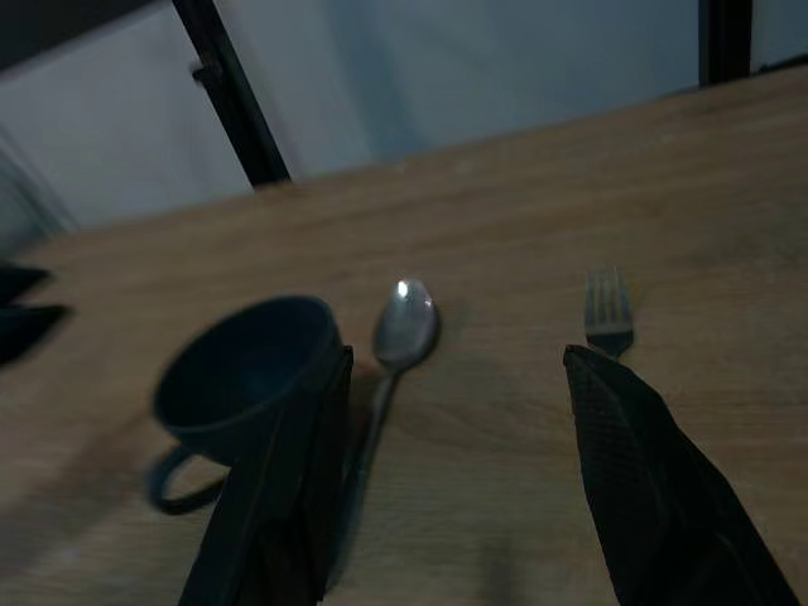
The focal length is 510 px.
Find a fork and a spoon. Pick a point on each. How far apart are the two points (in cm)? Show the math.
Fork: at (607, 312), depth ≈ 26.8 cm
Spoon: at (408, 327), depth ≈ 29.6 cm
Offset in the image plane ≈ 10.5 cm
Depth offset = 29.6 - 26.8 = 2.8 cm
Distance = √(offset in the image plane² + depth offset²) = √(10.5² + 2.8²) = 10.9 cm
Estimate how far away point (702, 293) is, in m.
0.260
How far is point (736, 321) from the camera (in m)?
0.238
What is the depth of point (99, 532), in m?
0.258
